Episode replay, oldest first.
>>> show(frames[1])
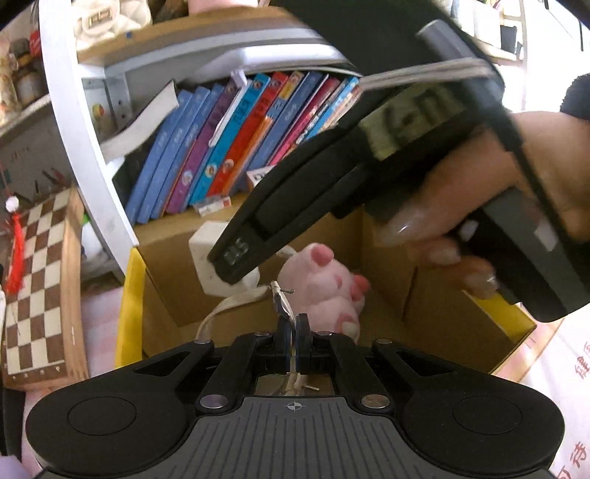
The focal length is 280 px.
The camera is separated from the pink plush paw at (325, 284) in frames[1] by 229 millimeters.
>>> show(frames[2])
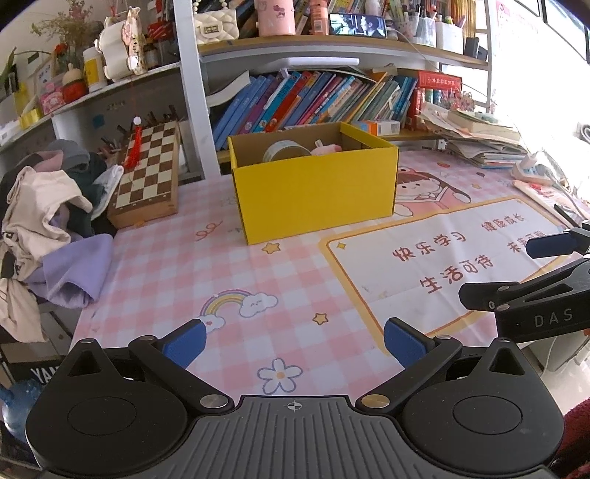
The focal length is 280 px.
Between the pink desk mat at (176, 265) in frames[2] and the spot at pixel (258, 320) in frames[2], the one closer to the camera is the spot at pixel (258, 320) in frames[2].
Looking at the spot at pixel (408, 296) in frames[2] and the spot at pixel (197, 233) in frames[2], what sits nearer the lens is the spot at pixel (408, 296) in frames[2].
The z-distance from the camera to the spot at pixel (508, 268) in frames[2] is 303 millimeters.
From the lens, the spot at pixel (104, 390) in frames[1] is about 54 millimeters away.
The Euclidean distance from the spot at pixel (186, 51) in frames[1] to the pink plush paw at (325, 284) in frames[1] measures 399 millimeters.
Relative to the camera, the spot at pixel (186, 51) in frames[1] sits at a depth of 314 millimeters.
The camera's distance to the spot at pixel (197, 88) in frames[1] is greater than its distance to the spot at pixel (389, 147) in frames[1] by 260 millimeters.
